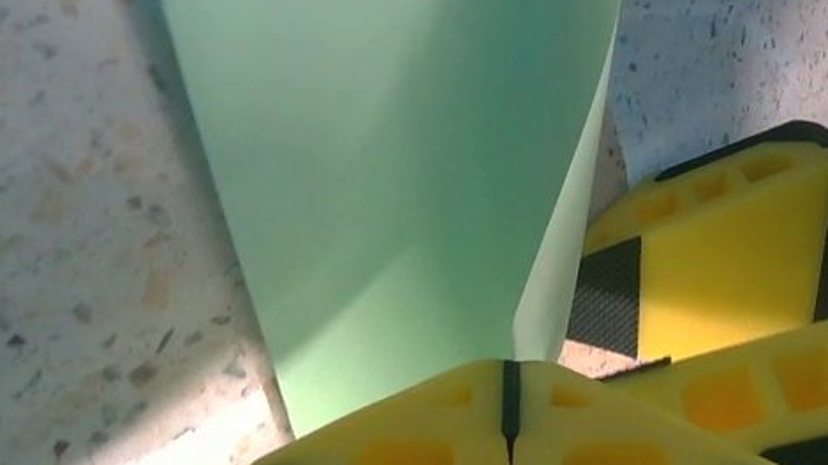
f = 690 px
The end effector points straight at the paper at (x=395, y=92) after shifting 0.019 metres to the left and 0.032 metres up.
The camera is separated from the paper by 0.106 metres.
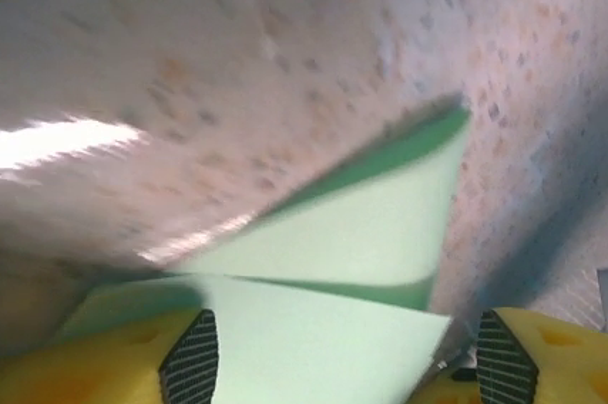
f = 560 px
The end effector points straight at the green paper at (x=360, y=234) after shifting 0.003 metres to the right and 0.002 metres up.
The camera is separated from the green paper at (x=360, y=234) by 0.113 metres.
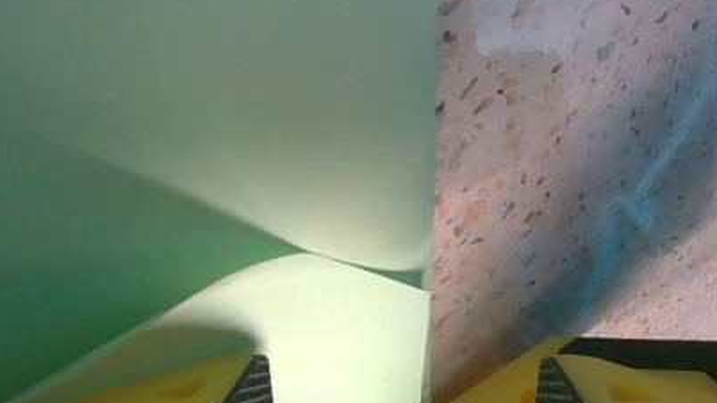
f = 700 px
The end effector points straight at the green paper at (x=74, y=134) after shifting 0.028 metres to the left and 0.045 metres up.
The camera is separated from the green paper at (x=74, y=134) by 0.059 metres.
